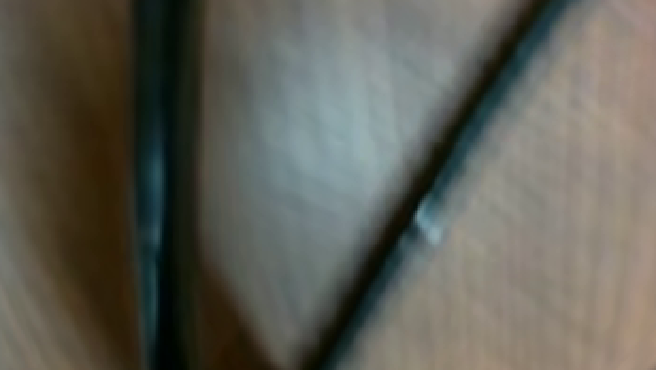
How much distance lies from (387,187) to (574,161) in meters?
0.029

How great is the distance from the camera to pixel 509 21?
0.265ft

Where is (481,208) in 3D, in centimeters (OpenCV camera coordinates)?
(2.2, 0.4, 9.3)

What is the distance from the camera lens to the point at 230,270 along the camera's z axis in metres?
0.082

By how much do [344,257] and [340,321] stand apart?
1.2 centimetres

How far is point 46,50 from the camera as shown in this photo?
0.204ft

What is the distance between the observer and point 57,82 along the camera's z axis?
0.064 m

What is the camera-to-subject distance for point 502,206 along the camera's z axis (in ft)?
0.309

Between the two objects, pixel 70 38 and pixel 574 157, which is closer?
pixel 70 38

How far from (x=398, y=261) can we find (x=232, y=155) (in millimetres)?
31

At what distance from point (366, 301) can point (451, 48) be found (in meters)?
0.038

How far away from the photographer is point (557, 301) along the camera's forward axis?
0.108 meters

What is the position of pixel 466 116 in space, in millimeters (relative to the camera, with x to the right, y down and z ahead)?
(18, -9, 85)

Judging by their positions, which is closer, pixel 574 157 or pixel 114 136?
pixel 114 136

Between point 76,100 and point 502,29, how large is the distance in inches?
2.04

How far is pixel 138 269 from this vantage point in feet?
0.252

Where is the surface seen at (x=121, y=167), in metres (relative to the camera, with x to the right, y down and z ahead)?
(-0.024, -0.002, 0.070)

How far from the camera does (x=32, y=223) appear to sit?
7.0 cm

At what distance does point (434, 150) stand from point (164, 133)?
0.036 metres

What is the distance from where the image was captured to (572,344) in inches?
4.53

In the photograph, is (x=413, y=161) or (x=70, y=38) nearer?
(x=70, y=38)
